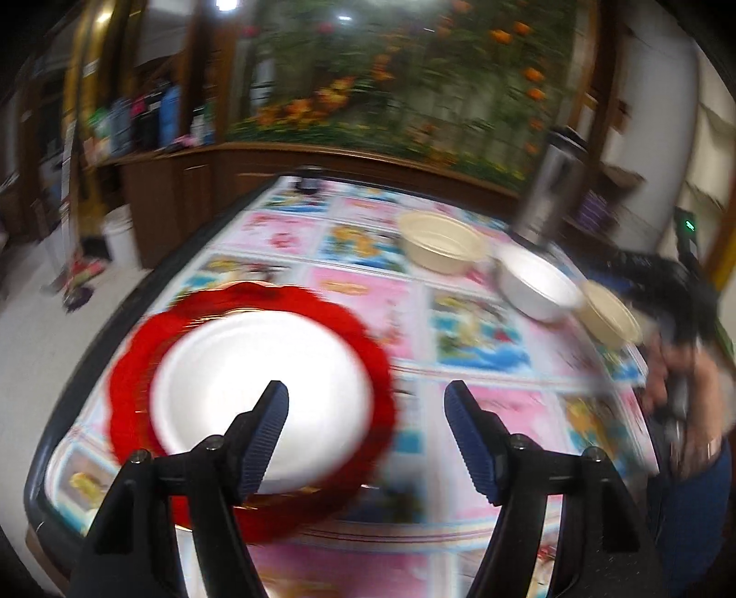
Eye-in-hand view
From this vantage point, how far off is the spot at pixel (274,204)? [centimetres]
50.0 centimetres.
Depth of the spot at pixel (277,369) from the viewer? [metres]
Approximately 0.188 metres.
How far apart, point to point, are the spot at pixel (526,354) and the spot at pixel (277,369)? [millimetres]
Somewhere around 277 millimetres.
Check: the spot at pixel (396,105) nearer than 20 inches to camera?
nope
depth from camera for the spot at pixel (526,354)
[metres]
Maybe 0.298 metres.
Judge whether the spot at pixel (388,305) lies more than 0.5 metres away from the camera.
nope
